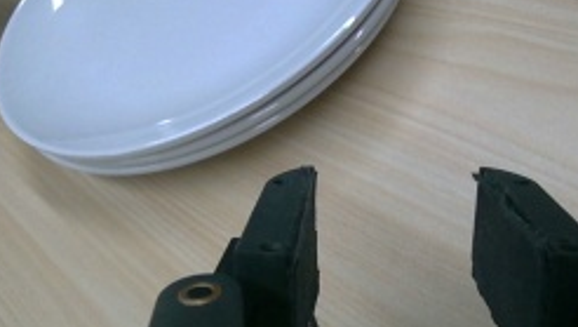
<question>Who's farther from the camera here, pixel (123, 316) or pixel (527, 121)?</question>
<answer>pixel (123, 316)</answer>
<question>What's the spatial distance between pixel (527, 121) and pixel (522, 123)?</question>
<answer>about 0.2 cm</answer>
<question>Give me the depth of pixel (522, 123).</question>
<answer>about 15.9 cm</answer>
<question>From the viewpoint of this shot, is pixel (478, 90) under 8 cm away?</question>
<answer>no</answer>
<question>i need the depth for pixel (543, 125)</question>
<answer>about 15.5 cm</answer>
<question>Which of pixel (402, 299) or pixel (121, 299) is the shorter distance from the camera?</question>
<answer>pixel (402, 299)</answer>
